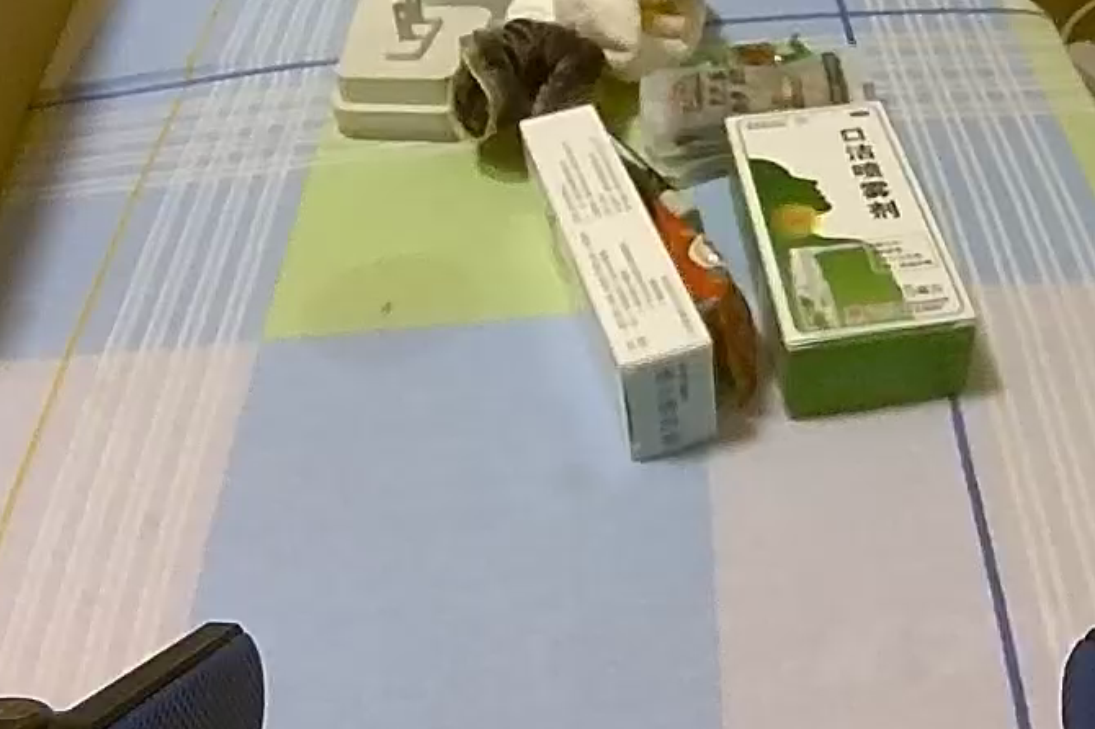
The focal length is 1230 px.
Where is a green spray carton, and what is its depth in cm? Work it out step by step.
Pixel: (847, 242)
Edge pixels: (762, 273), (941, 233)
Apparent span = sqrt((941 - 762)**2 + (273 - 233)**2) = 183 px
True span ~ 5.7 cm
Distance = focal length * true span / apparent span = 1230 * 5.7 / 183 = 38.3 cm
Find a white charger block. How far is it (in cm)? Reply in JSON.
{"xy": [397, 71], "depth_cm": 46.2}
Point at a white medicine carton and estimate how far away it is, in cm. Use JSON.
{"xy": [626, 259], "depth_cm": 35.4}
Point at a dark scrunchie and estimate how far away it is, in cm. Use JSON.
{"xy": [520, 71], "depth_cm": 43.8}
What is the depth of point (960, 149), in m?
0.448
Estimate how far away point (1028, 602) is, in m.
0.308
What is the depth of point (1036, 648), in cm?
29.7
